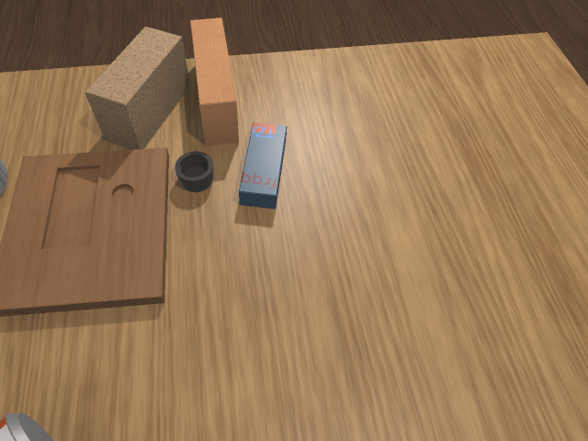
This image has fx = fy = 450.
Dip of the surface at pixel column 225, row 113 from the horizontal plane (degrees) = 90
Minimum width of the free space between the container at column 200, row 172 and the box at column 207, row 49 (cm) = 2
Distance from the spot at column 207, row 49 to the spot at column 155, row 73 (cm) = 6
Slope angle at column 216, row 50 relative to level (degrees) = 0
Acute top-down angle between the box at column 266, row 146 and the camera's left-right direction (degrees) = 84
